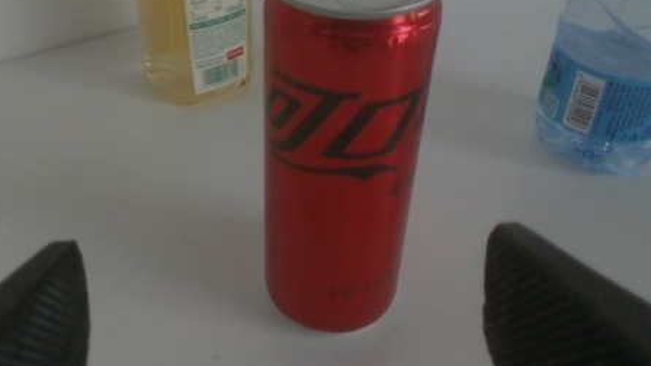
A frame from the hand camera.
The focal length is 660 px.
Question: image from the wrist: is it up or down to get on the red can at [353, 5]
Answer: Up, in its own frame.

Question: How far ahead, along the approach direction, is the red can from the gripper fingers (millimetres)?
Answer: The red can: 85 mm.

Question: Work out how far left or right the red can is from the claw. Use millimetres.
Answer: Roughly 20 mm to the right.

